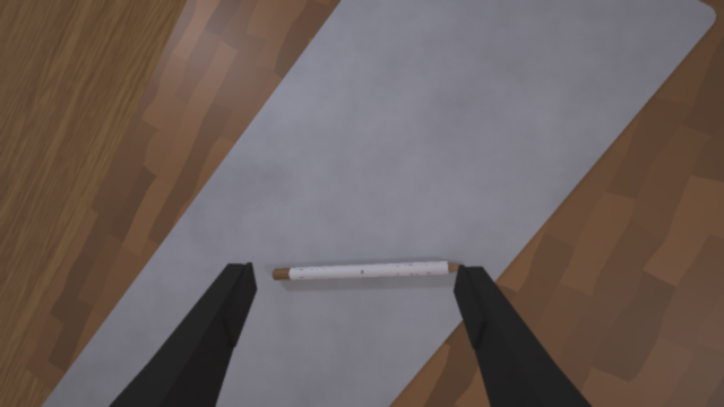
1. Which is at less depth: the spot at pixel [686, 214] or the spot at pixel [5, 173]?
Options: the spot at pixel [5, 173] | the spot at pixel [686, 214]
the spot at pixel [686, 214]
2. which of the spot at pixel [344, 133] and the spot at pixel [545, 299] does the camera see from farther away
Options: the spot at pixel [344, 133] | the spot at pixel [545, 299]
the spot at pixel [344, 133]
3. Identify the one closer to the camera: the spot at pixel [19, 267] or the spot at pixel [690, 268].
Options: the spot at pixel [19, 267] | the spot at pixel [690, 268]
the spot at pixel [690, 268]
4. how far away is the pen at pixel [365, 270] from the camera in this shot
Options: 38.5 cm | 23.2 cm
23.2 cm
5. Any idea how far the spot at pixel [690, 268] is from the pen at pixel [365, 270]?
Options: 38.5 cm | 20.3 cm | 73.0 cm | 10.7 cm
20.3 cm
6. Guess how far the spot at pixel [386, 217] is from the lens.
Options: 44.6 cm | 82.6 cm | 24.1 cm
24.1 cm
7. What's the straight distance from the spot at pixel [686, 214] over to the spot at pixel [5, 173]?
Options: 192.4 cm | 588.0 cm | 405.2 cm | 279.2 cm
192.4 cm
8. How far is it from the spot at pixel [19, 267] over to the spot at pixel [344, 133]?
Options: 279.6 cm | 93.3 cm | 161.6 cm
161.6 cm
